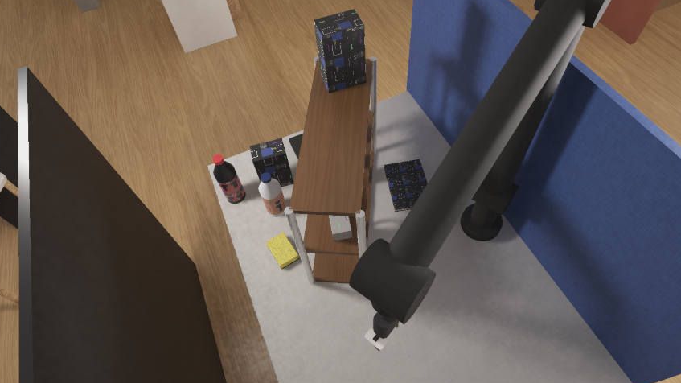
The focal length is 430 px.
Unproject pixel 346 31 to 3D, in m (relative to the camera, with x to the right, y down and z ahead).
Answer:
(0.013, -0.355, 0.965)

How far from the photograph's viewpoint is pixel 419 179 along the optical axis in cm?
139.4

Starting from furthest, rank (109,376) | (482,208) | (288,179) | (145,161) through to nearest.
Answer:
(145,161) > (288,179) > (482,208) > (109,376)

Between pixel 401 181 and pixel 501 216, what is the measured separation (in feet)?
1.05

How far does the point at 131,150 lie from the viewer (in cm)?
238.8

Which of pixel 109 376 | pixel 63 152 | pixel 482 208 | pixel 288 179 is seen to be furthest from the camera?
pixel 288 179

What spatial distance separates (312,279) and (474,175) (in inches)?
27.22

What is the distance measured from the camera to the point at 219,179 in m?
1.30

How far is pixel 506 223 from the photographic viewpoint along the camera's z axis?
4.256 ft

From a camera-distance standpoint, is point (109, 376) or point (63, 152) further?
point (63, 152)

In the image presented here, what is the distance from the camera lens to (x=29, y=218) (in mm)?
774

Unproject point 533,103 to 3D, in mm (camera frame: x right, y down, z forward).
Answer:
(378, -172, 852)

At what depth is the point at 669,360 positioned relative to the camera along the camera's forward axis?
0.90m

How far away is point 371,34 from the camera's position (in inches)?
110.10

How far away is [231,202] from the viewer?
1.40 meters

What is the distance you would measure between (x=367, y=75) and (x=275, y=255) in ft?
1.88

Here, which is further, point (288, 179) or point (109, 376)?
point (288, 179)

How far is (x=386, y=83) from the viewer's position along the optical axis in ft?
8.32

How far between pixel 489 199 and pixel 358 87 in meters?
0.45

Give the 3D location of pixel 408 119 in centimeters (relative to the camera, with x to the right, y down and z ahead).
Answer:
(24.6, -25.8, 155.4)

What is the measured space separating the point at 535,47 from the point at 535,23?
0.157ft

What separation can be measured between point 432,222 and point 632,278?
577mm
